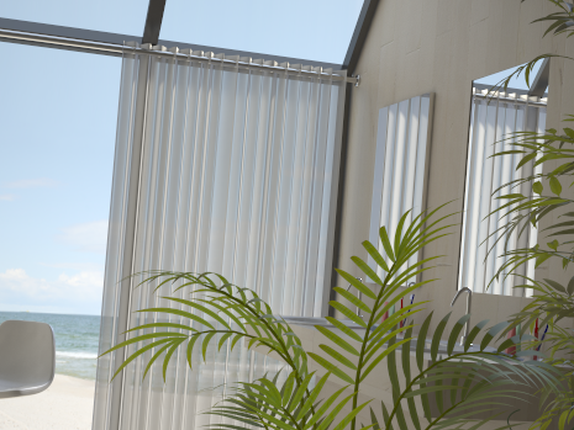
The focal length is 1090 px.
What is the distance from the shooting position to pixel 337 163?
230 inches

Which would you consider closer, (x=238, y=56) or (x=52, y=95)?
(x=238, y=56)

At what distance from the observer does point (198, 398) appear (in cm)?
566

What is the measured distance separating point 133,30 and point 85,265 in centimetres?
345

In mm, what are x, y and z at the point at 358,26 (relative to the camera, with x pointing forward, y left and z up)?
(5824, -381, 1002)

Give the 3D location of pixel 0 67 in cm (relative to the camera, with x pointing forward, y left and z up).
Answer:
(1552, 400, 207)

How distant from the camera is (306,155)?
19.2 feet

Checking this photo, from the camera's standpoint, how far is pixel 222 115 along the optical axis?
5.73 meters

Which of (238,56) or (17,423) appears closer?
(238,56)

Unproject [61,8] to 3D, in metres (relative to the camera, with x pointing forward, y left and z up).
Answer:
(15.71, 3.19, 2.93)

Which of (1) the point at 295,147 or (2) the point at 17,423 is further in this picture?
(2) the point at 17,423

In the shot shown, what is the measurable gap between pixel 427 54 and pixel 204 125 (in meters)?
1.29

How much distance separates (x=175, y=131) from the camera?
5.65 metres

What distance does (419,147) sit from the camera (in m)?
4.90

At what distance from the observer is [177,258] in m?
5.65

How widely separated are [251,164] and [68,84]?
10.5 m

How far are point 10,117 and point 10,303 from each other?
2613mm

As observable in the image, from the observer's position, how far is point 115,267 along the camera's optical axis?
18.1 ft

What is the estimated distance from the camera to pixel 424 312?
15.5ft

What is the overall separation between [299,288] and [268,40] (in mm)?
10632

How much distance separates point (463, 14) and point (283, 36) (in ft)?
37.9

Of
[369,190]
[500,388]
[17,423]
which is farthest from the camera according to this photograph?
[17,423]

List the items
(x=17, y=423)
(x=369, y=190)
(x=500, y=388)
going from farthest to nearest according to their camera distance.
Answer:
(x=17, y=423), (x=369, y=190), (x=500, y=388)
